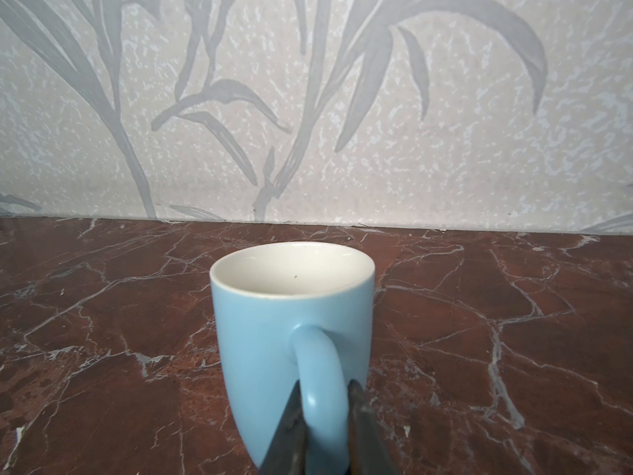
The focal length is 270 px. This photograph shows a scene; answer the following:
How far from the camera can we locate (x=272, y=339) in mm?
106

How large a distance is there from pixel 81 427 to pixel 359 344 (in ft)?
0.690

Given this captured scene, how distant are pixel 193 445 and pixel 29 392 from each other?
151 mm

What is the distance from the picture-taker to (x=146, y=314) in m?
0.270

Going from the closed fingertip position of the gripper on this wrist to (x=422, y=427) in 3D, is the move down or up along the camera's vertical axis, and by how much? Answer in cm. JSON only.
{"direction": "down", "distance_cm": 6.3}

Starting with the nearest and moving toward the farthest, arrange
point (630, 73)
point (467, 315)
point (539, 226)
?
point (467, 315)
point (630, 73)
point (539, 226)

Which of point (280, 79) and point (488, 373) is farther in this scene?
point (280, 79)

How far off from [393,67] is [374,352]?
29.9 cm

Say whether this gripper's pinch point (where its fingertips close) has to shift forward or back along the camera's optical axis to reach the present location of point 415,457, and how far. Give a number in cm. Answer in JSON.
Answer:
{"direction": "forward", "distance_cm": 6.2}

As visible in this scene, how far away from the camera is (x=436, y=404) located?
0.588 feet

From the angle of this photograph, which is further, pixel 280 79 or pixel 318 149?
pixel 318 149

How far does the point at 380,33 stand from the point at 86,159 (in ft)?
1.630

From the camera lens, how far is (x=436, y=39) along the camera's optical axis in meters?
0.298

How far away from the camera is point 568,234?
12.62 inches

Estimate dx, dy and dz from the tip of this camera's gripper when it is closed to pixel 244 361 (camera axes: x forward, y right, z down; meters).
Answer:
(0.019, -0.034, -0.002)

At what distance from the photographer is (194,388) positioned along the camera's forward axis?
0.205m

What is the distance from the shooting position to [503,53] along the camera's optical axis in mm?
292

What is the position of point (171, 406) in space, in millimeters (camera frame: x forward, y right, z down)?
(195, -104, 114)

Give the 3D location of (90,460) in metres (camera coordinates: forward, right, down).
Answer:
(0.172, -0.142, 0.131)

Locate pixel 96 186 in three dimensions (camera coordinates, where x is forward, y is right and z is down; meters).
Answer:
(0.484, -0.388, -0.084)

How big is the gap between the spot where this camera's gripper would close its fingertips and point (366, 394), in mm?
113

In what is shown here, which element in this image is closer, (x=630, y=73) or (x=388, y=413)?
(x=388, y=413)

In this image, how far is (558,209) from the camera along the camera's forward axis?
1.168 feet

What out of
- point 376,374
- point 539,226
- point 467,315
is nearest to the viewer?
point 376,374

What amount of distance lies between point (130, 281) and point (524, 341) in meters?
0.401

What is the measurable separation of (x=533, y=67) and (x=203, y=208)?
0.487m

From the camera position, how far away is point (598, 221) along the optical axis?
0.352m
